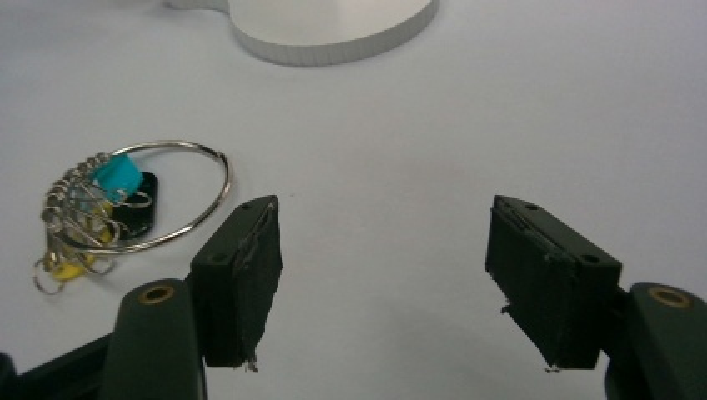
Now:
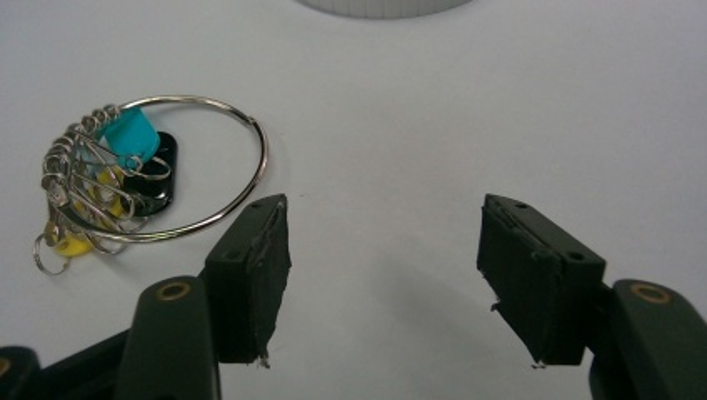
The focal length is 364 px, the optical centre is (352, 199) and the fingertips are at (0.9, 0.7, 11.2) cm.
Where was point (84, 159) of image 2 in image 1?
[78, 197]
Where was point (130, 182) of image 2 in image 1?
[117, 213]
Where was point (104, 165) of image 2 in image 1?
[94, 200]
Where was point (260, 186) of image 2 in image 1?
[224, 204]
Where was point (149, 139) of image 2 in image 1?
[133, 177]
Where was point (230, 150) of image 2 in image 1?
[202, 181]
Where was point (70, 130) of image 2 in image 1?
[67, 174]
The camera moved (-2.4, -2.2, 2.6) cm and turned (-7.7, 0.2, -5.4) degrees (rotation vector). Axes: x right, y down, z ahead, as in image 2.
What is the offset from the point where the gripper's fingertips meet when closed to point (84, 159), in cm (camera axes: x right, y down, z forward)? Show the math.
Match in image 1: (78, 197)
Lens distortion: small
With the camera's turn undone = (78, 197) rotated by (7.7, -0.2, 5.4) degrees = (76, 121)
Shift in y = 121 - 159 = -38 px
Pixels from centre = 121 - 199 = -78 px
Depth = (focal length * move down - pixels from centre * move ahead) / shift = (364 * (-2.2) - (-78) * 2.6) / (-38) = (-800.8 - (-202.8)) / (-38) = -598 / (-38) = 15.7 cm
Right of the camera: about -11.7 cm
Down from the camera: about -1.8 cm
Offset = (right, down, depth) - fingertips = (-11.7, -1.8, 15.7) - (0.9, 0.7, 11.2) = (-12.6, -2.5, 4.5) cm
Between the fingers? no
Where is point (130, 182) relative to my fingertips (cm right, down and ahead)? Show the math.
Match in image 1: (117, 213)
Lens distortion: small
With the camera's turn undone = (117, 213) rotated by (7.7, -0.2, 5.4) degrees = (115, 141)
Shift in y = 141 - 182 = -41 px
Pixels from centre = 141 - 199 = -58 px
Depth = (focal length * move down - pixels from centre * move ahead) / shift = (364 * (-2.2) - (-58) * 2.6) / (-41) = (-800.8 - (-150.8)) / (-41) = -650 / (-41) = 15.9 cm
Right of the camera = (x - centre x) * depth / focal length = (130 - 352) * 15.9 / 364 = -9.7 cm
Down from the camera = (y - centre y) * depth / focal length = (182 - 199) * 15.9 / 364 = -0.7 cm
Offset = (right, down, depth) - fingertips = (-9.7, -0.7, 15.9) - (0.9, 0.7, 11.2) = (-10.6, -1.4, 4.7) cm
Between the fingers? no
